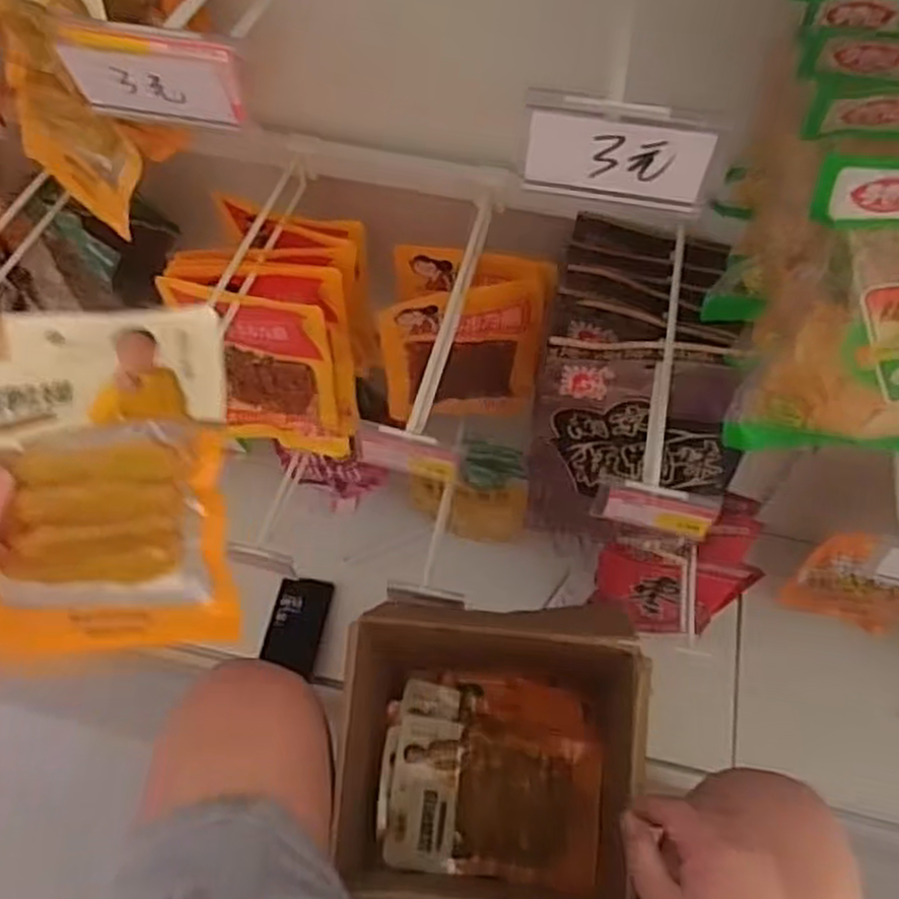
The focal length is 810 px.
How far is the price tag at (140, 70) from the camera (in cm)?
34.6
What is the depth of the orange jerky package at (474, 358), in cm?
77.7
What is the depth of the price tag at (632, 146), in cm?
32.5
